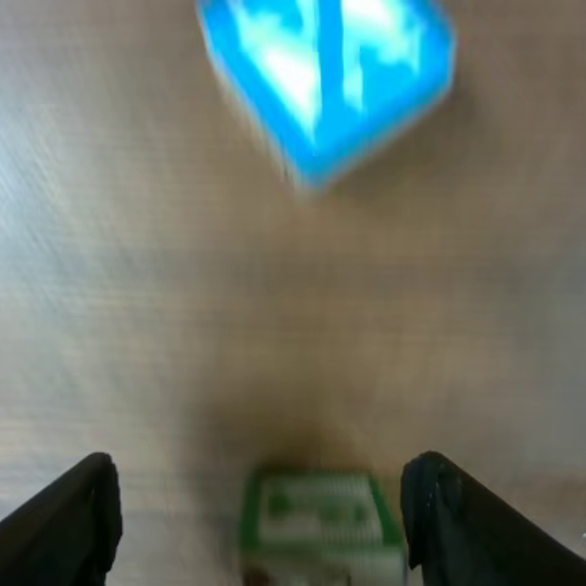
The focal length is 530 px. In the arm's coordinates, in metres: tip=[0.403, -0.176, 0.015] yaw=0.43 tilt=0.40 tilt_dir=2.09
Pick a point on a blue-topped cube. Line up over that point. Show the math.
Blue-topped cube: pixel (336, 65)
Spot straight below the gripper: (268, 441)
Gap right in the image ≈ 0.011 m
Gap up in the image ≈ 0.070 m
Image right, in the arm's axes = (cos(yaw), sin(yaw)) = (cos(0.43), sin(0.43)) = (0.909, 0.417)
Image up, in the arm's axes = (-sin(yaw), cos(yaw)) = (-0.417, 0.909)
Move = gap right * image right + gap up * image up = 0.011 * (0.909, 0.417) + 0.070 * (-0.417, 0.909) = (-0.019, 0.068) m
Goal = tip + move = (0.403, -0.176) + (-0.019, 0.068) = (0.384, -0.108) m
Length of the move = sqrt((-0.019)^2 + 0.068^2) = 0.071 m
Already lined up (within 0.02 m)? 0.071 >= 0.02, so no
